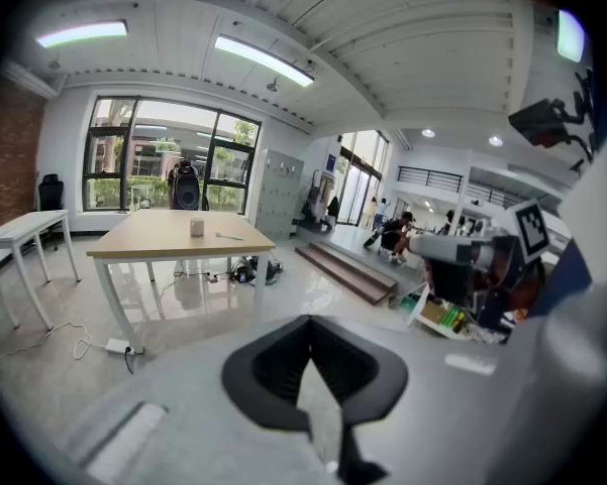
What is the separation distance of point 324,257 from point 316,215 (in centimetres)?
154.5

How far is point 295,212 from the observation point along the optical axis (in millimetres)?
3629

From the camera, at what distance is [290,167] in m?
2.803

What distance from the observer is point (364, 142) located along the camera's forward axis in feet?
15.672

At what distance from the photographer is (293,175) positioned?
291.3 centimetres

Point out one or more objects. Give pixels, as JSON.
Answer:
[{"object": "ceiling lights", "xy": [260, 56]}]

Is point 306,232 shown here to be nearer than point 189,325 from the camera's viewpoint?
No

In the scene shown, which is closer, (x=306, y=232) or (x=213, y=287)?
(x=213, y=287)

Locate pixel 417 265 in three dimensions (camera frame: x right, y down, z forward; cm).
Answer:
(207.4, 42.6, 239.3)

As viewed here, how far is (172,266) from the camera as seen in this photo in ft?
4.773

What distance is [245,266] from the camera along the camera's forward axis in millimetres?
1707

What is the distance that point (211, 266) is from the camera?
1.699 metres

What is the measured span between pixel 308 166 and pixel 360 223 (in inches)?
151.64

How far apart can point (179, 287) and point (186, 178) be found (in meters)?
1.296

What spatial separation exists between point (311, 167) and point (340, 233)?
1.844 meters

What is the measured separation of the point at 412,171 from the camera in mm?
6056

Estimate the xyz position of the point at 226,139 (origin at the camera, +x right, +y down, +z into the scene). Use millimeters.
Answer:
(-1502, -2033, 2455)

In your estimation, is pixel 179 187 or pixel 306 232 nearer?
pixel 179 187
